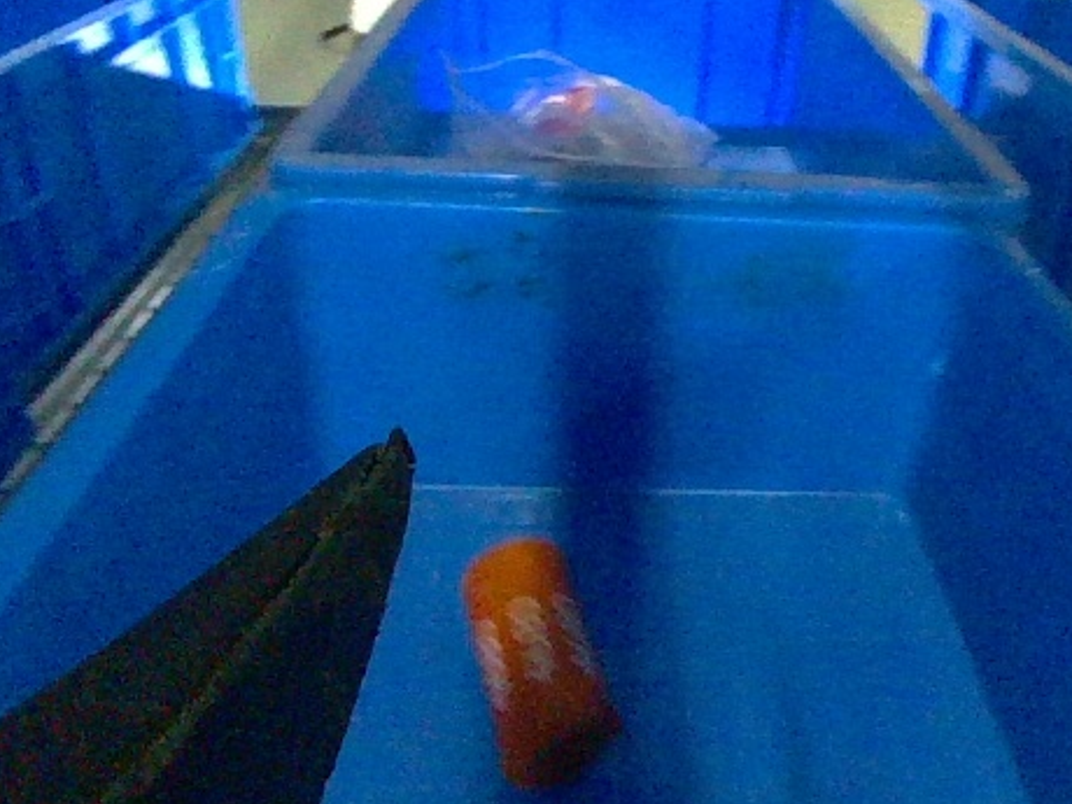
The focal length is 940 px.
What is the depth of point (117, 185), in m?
0.606
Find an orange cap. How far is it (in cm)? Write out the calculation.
Location: (537, 660)
Endpoints: (483, 674), (589, 648)
Size in the image = sqrt((589 - 483)**2 + (674 - 648)**2) = 109 px
Real size ~ 3.9 cm
Distance = focal length * real size / size in the image = 940 * 3.9 / 109 = 33.6 cm
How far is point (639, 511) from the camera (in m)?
0.454
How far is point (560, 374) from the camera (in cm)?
43.2
